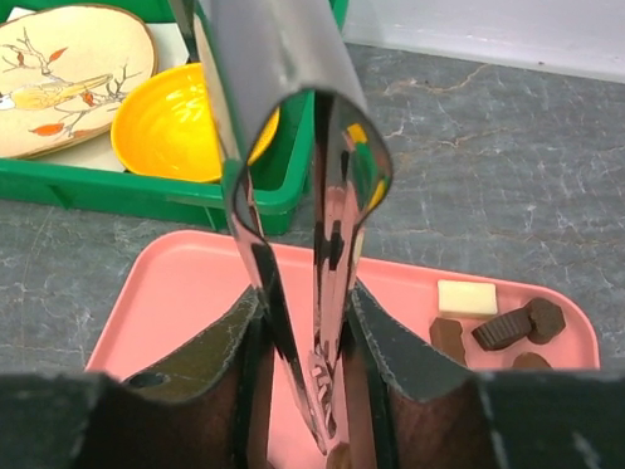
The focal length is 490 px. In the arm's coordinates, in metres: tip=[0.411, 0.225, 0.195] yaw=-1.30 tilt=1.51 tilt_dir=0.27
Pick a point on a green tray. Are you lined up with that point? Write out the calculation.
Green tray: pixel (64, 181)
Where the gripper would land if lowered straight down: (308, 285)
Gap right in the picture ≈ -0.173 m
Gap up in the picture ≈ 0.148 m
Picture right, in the arm's axes = (cos(yaw), sin(yaw)) = (cos(-1.30), sin(-1.30)) = (0.267, -0.964)
Picture up, in the arm's axes = (-sin(yaw), cos(yaw)) = (0.964, 0.267)
Move = gap right * picture right + gap up * picture up = -0.173 * (0.267, -0.964) + 0.148 * (0.964, 0.267) = (0.096, 0.206) m
New position = tip + move = (0.411, 0.225) + (0.096, 0.206) = (0.507, 0.431) m
Length of the move = sqrt(0.096^2 + 0.206^2) = 0.227 m
Lined up (within 0.02 m)? 0.227 >= 0.02, so no
